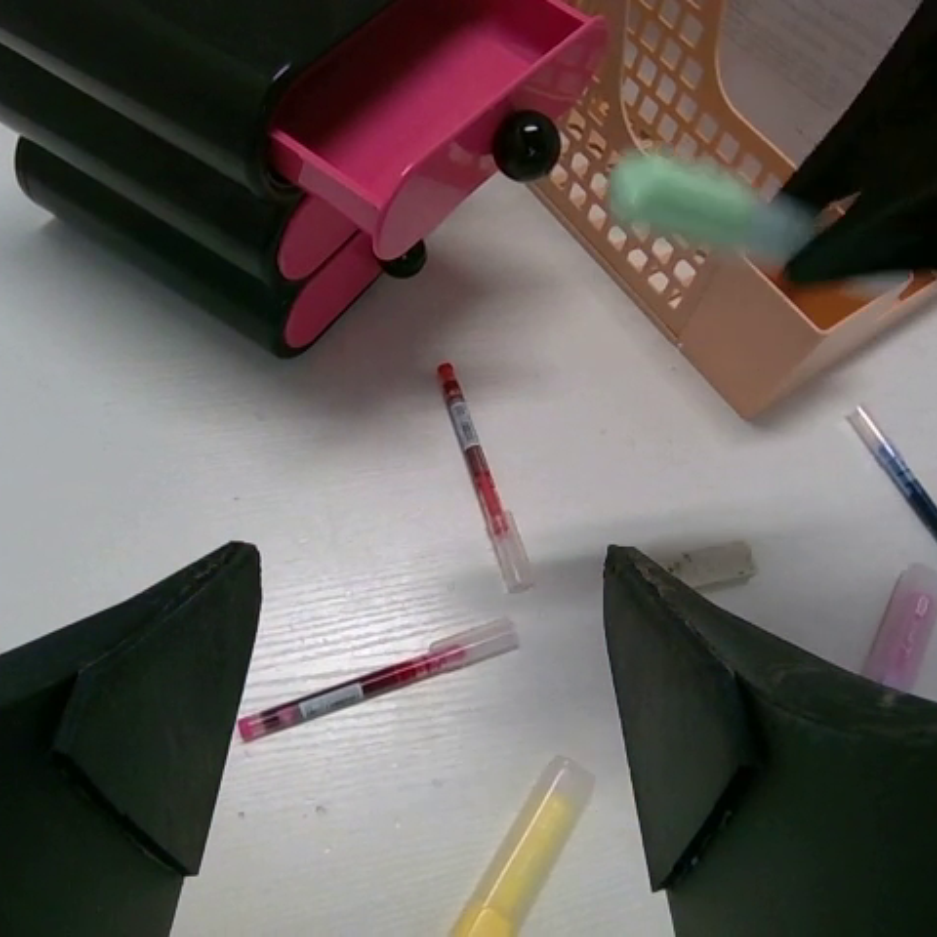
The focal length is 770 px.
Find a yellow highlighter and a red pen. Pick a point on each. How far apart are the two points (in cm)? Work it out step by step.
Yellow highlighter: at (524, 859), depth ≈ 33.9 cm
Red pen: at (506, 545), depth ≈ 41.2 cm
Gap in the image plane ≈ 13.4 cm
Depth gap = 41.2 - 33.9 = 7.3 cm
Straight-line distance = √(gap in the image plane² + depth gap²) = √(13.4² + 7.3²) = 15.3 cm
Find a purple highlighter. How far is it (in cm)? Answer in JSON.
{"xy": [906, 625], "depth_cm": 41.0}
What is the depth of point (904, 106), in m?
0.216
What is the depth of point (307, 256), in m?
0.384
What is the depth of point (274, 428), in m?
0.430
